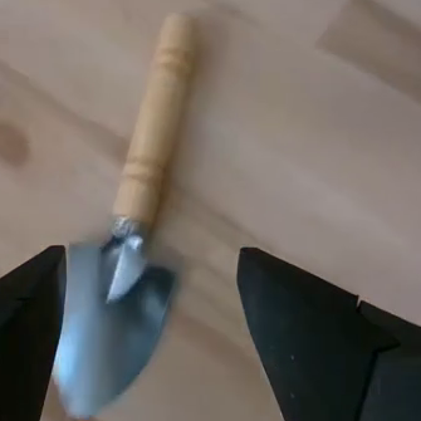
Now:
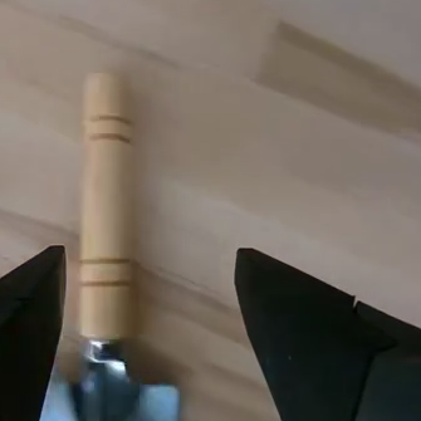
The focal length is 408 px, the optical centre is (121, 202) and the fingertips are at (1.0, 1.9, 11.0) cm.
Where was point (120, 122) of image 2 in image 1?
[183, 57]
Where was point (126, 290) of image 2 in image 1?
[154, 189]
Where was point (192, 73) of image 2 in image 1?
[263, 29]
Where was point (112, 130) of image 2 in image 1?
[175, 62]
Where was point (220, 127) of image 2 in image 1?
[274, 80]
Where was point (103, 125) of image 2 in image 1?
[169, 57]
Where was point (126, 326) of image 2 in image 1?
[149, 215]
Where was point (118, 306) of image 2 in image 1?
[146, 200]
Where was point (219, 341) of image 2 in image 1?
[220, 248]
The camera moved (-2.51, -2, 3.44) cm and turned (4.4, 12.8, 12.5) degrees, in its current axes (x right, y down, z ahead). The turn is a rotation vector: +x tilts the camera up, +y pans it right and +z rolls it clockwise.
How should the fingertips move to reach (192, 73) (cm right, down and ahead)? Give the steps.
Same point in image 1: (263, 29)
Lens distortion: small
With the camera's turn undone = (263, 29) rotated by (-4.4, -12.8, -12.5) degrees = (131, 56)
Parallax in x = 131 - 192 = -61 px
Pixels from centre = 131 - 121 = 10 px
Depth = (focal length × move right - pixels from centre × move ahead) / parallax = (408 × (-2.51) - 10 × 3.44) / (-61) = (-1024.08 - 34.4) / (-61) = -1058.48 / (-61) = 17.4 cm
Right of the camera = (x - centre x) × depth / focal length = (192 - 121) × 17.4 / 408 = 3.0 cm
Down from the camera = (y - centre y) × depth / focal length = (73 - 202) × 17.4 / 408 = -5.5 cm
Offset = (right, down, depth) - fingertips = (3.0, -5.5, 17.4) - (1.0, 1.9, 11.0) = (2.0, -7.4, 6.4) cm
If I closed now, would that point be between the fingertips? no
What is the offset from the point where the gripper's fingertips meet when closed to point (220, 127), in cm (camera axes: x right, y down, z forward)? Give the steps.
Same point in image 1: (274, 80)
Lens distortion: small
With the camera's turn undone = (274, 80) rotated by (-4.4, -12.8, -12.5) degrees = (151, 100)
Parallax in x = 151 - 220 = -69 px
Pixels from centre = 151 - 121 = 30 px
Depth = (focal length × move right - pixels from centre × move ahead) / parallax = (408 × (-2.51) - 30 × 3.44) / (-69) = (-1024.08 - 103.2) / (-69) = -1127.28 / (-69) = 16.3 cm
Right of the camera = (x - centre x) × depth / focal length = (220 - 121) × 16.3 / 408 = 4.0 cm
Down from the camera = (y - centre y) × depth / focal length = (127 - 202) × 16.3 / 408 = -3.0 cm
Offset = (right, down, depth) - fingertips = (4.0, -3.0, 16.3) - (1.0, 1.9, 11.0) = (3.0, -4.9, 5.3) cm
If I closed now, would that point be between the fingertips? no
